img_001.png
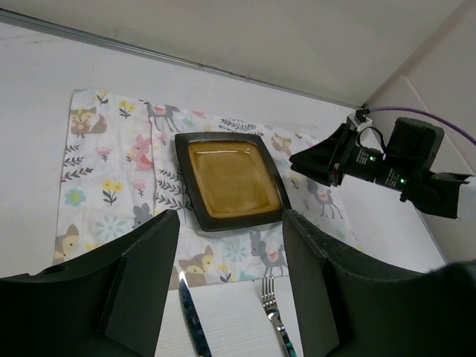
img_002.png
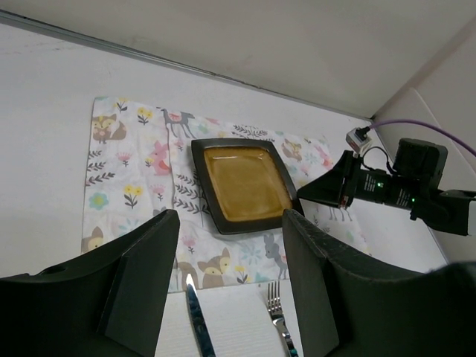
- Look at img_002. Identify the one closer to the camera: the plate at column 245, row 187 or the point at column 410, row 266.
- the plate at column 245, row 187
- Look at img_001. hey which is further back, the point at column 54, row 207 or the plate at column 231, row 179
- the plate at column 231, row 179
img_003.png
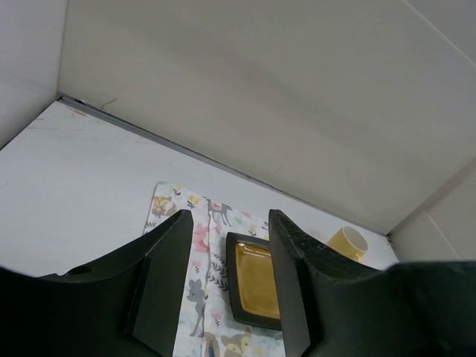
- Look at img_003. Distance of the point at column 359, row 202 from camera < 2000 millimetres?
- yes
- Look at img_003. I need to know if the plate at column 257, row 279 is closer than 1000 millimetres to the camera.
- yes
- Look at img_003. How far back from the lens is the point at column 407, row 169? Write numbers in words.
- nine hundred ten millimetres
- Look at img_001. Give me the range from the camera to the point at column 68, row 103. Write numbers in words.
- four hundred seventy-one millimetres
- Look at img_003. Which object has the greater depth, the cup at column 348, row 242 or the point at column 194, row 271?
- the cup at column 348, row 242
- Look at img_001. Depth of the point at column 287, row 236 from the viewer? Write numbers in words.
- one hundred thirty-three millimetres
